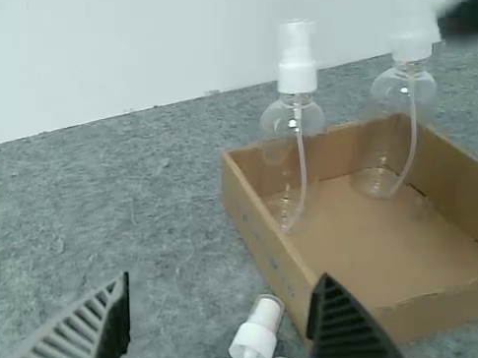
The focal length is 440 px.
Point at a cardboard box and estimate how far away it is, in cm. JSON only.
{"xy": [417, 265], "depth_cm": 27.5}
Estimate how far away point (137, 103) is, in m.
0.46
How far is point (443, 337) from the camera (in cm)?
23.4
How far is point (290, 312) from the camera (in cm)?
25.1
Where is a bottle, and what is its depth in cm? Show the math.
Location: (292, 120)
Edges: (292, 22), (292, 229)
Span in the image = 229 - 22 = 207 px
Physical span ≈ 13.4 cm
Depth = focal length * physical span / span in the image = 440 * 13.4 / 207 = 28.5 cm
